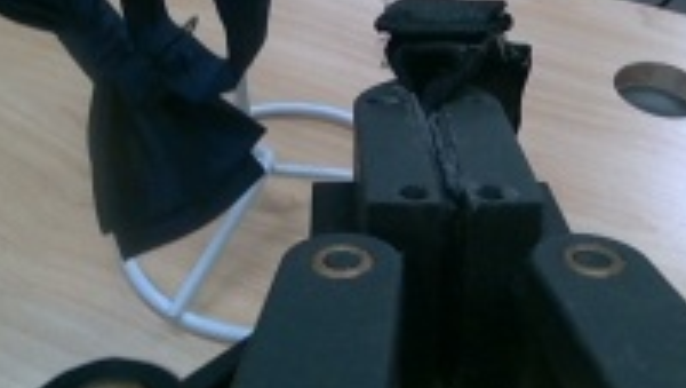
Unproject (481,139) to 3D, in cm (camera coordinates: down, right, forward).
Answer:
(-0.7, 1.8, 9.5)

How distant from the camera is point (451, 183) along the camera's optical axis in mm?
88

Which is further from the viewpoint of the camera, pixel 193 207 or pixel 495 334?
pixel 193 207

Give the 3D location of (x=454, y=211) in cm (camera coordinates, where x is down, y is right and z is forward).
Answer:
(0.2, 1.3, 8.4)

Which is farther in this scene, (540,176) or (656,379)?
(540,176)

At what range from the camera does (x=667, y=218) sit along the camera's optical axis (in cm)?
32.8

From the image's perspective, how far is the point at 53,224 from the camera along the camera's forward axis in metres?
0.327

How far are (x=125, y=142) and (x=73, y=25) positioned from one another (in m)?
0.033

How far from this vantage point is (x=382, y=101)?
11.2 cm

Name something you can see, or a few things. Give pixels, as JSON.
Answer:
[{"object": "dark blue bow tie", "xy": [152, 90]}]

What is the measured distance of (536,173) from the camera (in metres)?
0.348

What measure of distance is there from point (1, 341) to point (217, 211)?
4.83 inches

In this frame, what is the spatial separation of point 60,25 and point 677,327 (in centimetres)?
17.1

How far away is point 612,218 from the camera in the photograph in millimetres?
328

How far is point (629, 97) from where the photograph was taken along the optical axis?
0.390m

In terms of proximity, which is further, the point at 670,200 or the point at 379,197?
the point at 670,200

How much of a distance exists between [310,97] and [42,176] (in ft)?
0.439

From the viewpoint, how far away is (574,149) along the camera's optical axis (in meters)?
0.360
